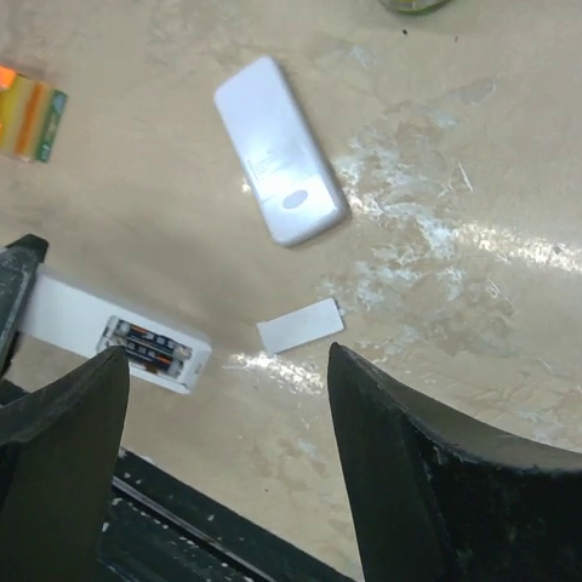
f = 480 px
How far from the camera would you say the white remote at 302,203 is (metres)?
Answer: 0.324m
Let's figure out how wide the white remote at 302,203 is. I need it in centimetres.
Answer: 5.1cm
